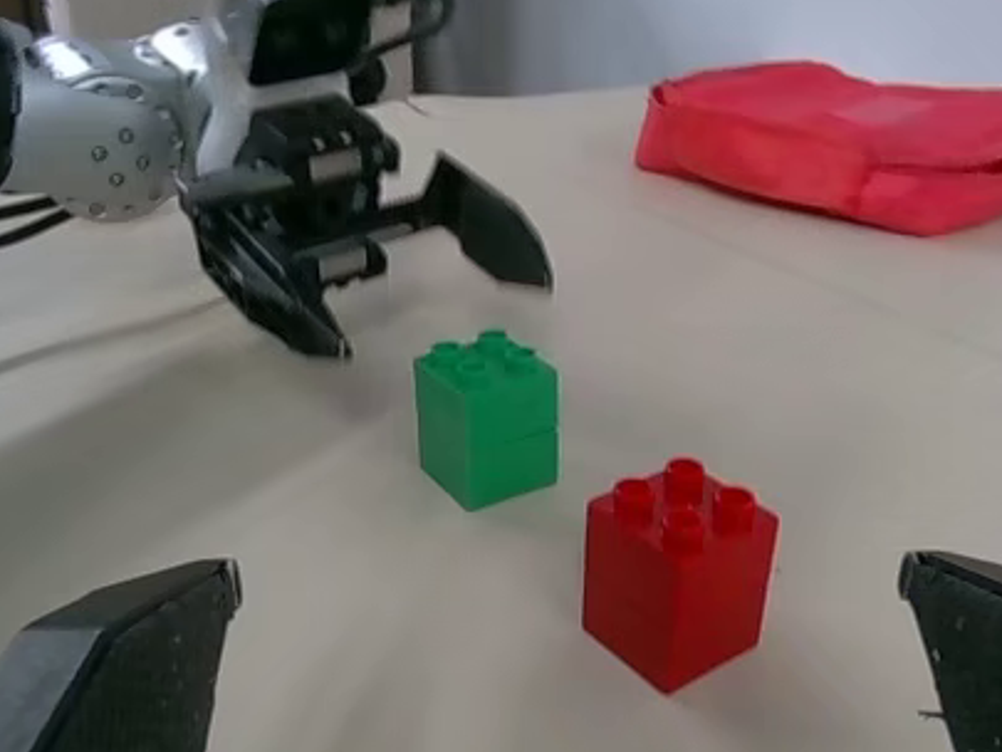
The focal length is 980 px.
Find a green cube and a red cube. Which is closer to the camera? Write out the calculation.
Green cube: pixel (486, 394), depth ≈ 27.0 cm
Red cube: pixel (679, 560), depth ≈ 20.2 cm
Depths: 20.2 < 27.0
Answer: red cube
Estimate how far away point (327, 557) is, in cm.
26.5
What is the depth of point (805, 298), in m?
0.434
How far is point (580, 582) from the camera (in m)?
0.254
